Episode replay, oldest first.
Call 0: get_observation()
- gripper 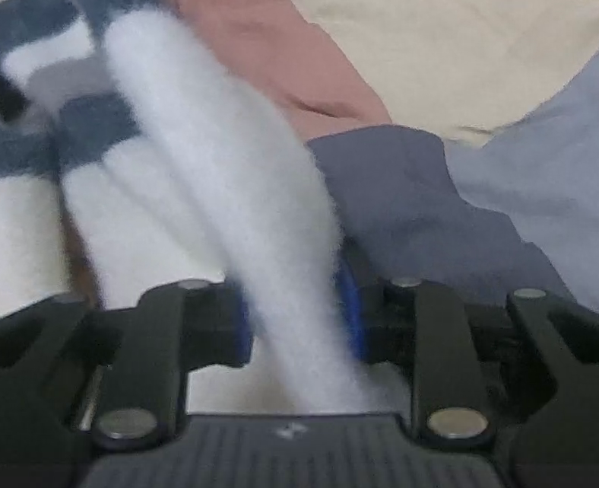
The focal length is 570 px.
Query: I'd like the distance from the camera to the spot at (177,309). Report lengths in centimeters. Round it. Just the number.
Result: 9
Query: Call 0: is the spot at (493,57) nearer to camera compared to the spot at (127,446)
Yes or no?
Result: no
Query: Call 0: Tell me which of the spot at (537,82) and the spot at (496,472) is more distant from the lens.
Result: spot at (537,82)
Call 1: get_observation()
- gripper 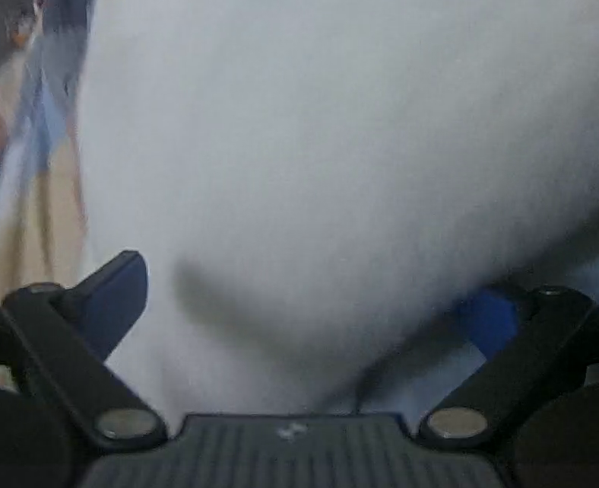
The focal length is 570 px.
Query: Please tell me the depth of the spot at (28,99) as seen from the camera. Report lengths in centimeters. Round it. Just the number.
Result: 87
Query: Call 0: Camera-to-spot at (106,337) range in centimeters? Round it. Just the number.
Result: 9
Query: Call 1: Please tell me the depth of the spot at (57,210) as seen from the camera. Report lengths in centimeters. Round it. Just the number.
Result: 73
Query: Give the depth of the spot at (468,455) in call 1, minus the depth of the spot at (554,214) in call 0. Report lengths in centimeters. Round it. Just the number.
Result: -9
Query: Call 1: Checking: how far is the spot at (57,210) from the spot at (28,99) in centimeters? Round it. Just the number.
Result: 27
